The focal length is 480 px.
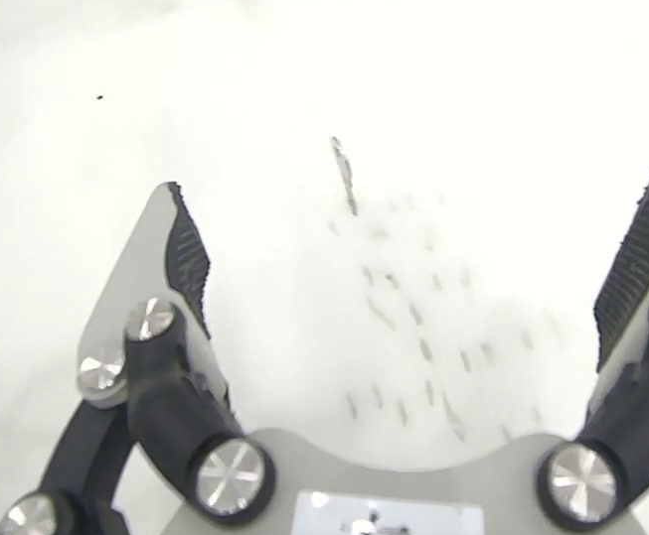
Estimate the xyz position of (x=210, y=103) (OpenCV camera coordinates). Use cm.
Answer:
(-5.5, -7.9, 22.6)

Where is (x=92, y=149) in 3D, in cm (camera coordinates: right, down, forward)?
(-10.6, -5.4, 22.4)

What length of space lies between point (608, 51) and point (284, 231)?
7.92 inches

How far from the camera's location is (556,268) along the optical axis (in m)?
0.199

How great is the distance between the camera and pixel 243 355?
7.79 inches

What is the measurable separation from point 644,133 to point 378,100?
0.138 meters

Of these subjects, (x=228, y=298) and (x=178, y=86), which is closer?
(x=228, y=298)

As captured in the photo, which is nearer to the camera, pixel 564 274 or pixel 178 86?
pixel 564 274

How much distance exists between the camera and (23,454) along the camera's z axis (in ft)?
0.648

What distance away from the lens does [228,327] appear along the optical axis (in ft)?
0.659

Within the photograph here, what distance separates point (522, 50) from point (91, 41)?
229mm

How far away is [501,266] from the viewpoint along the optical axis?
20.0 centimetres

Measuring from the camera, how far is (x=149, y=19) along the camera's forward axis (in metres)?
0.240

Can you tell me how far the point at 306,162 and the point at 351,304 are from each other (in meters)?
0.067

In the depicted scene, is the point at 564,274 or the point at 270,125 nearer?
the point at 564,274

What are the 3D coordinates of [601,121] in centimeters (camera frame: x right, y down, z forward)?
(14.2, -7.1, 21.4)

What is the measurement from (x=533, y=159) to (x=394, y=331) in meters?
0.105

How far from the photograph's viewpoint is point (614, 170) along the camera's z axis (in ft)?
0.684

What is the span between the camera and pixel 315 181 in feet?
0.697

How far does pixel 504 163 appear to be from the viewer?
8.30 inches

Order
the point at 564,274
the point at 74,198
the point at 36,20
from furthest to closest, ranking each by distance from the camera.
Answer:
1. the point at 36,20
2. the point at 74,198
3. the point at 564,274

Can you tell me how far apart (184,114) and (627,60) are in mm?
237

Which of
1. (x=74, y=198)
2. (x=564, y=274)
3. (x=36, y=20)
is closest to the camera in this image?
(x=564, y=274)
